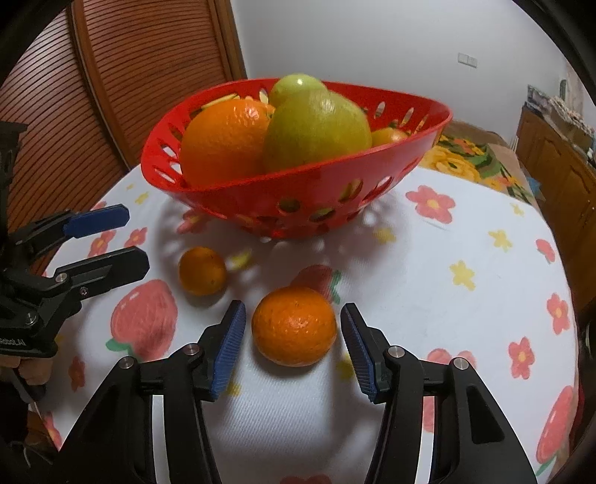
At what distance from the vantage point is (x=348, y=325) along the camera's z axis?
105mm

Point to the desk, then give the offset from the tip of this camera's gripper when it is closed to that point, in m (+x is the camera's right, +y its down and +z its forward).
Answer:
(428, 283), offset (0.098, -0.010, 0.016)

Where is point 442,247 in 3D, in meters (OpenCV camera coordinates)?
(0.125, 0.000, 0.162)

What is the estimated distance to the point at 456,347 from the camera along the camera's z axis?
11.2 cm

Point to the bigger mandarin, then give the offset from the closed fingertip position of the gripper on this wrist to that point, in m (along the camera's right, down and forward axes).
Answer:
(294, 326), offset (0.000, 0.001, -0.025)

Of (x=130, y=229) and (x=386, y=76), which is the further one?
(x=386, y=76)

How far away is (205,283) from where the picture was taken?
0.14 metres

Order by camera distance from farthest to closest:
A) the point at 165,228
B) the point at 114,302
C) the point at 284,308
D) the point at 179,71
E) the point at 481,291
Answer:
the point at 179,71 → the point at 165,228 → the point at 114,302 → the point at 481,291 → the point at 284,308

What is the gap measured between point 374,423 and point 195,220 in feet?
0.76

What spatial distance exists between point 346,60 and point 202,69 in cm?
124.5

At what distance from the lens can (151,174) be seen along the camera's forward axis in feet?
0.42

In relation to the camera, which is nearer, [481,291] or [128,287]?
[481,291]

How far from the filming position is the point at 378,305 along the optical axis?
5.58 inches

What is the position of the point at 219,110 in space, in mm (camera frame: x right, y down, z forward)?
(-48, -90, 127)

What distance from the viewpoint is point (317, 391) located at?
113mm

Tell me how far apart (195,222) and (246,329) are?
13.0 cm

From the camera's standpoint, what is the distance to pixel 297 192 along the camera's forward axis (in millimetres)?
88

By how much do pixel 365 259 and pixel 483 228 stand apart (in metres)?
0.13

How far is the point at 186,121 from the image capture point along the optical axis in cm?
19.6
